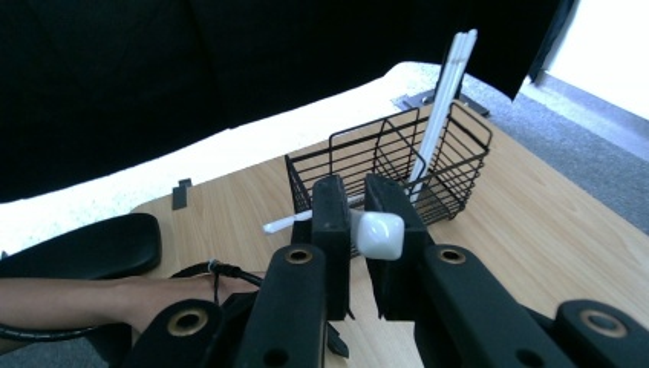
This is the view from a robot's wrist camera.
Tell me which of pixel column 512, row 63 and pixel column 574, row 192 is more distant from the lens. pixel column 512, row 63
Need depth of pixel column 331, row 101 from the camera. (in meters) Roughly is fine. 1.7
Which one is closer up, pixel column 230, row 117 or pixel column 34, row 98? pixel column 34, row 98
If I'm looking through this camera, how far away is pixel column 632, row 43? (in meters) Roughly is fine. 1.3
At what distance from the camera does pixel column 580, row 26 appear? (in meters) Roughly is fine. 1.5
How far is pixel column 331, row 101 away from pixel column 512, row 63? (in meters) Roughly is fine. 0.8
